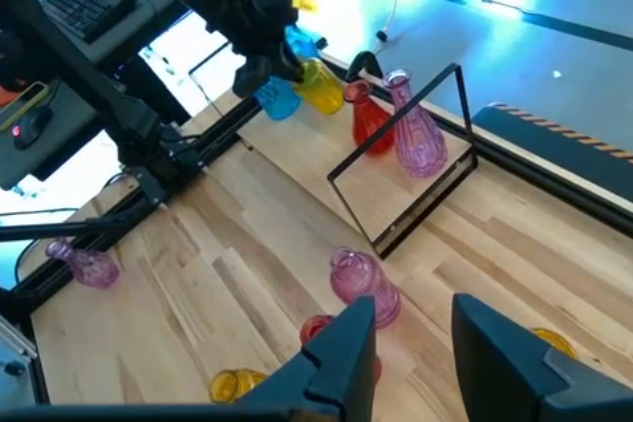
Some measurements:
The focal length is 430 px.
The width of the yellow vase at (319, 88) is 7.8 cm.
Between the yellow vase at (319, 88) and the ribbed pink vase at (357, 278), the lens is nearest to the ribbed pink vase.
Relative to the camera, the red vase at (362, 124) sits at a depth of 61.2 cm.
Taking depth into account, the ribbed pink vase at (357, 278) and the red vase at (362, 124) are 24.7 cm apart.
